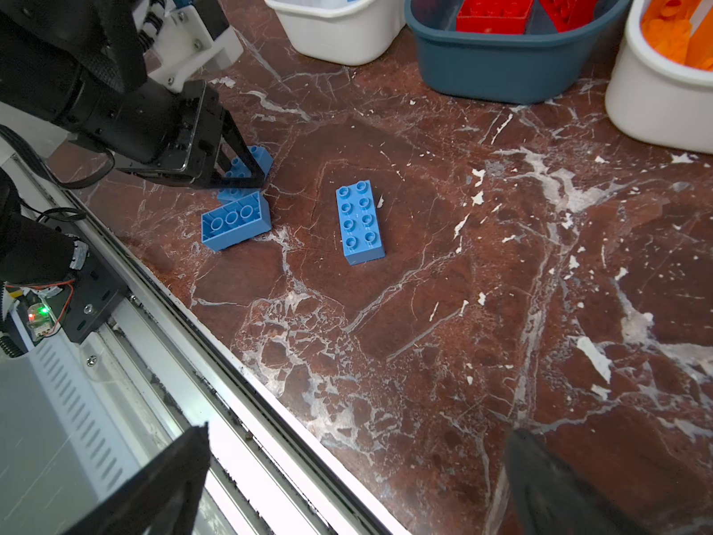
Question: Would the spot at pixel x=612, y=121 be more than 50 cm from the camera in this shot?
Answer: No.

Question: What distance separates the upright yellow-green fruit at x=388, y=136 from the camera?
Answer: Not found.

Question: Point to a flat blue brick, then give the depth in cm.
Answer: x=360, y=222, 25.3 cm

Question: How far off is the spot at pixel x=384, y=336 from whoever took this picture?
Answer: 23.3 cm.

